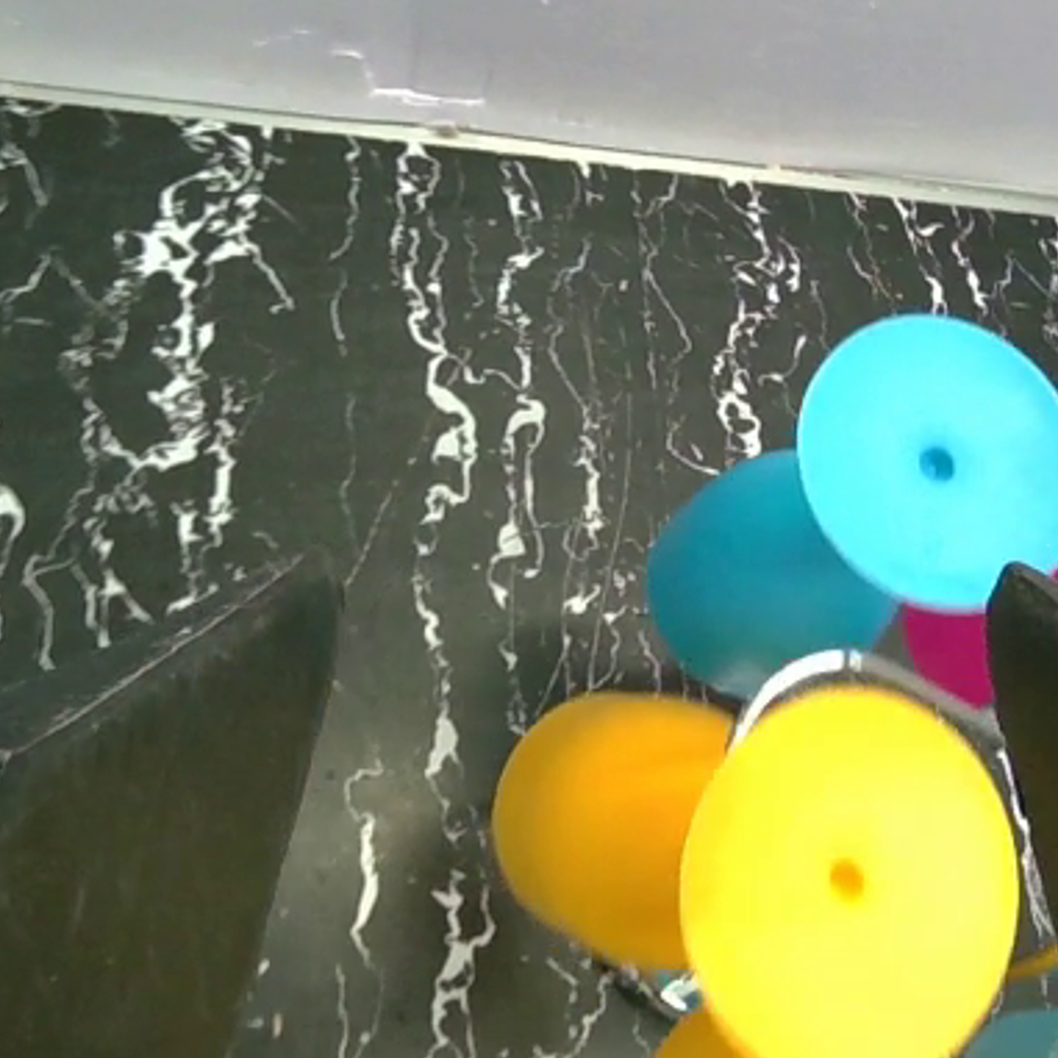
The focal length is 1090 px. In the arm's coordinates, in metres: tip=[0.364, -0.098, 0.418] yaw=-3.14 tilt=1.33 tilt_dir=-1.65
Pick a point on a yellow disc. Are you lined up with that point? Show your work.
Yellow disc: at (848, 878)
Spot straight below the gripper: (374, 841)
Offset right in the image ≈ 0.066 m
Offset up in the image ≈ -0.032 m
Image right, in the arm's axes = (cos(yaw), sin(yaw)) = (cos(-3.14), sin(-3.14)) = (-1.000, -0.002)
Image up, in the arm's axes = (-sin(yaw), cos(yaw)) = (0.002, -1.000)
Move = offset right * image right + offset up * image up = 0.066 * (-1.000, -0.002) + (-0.032) * (0.002, -1.000) = (-0.066, 0.032) m
New position = tip + move = (0.364, -0.098) + (-0.066, 0.032) = (0.298, -0.066) m
Distance to move = sqrt((-0.066)^2 + 0.032^2) = 0.073 m
Lined up (within 0.02 m)? 0.073 >= 0.02, so no
